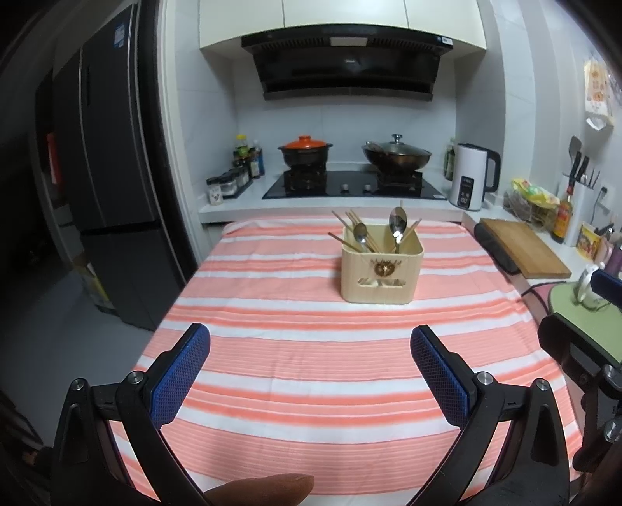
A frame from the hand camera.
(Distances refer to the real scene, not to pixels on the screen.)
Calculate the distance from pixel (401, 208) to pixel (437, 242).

284 millimeters

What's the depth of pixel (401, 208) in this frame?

484 millimeters

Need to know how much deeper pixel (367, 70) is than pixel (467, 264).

297 millimeters

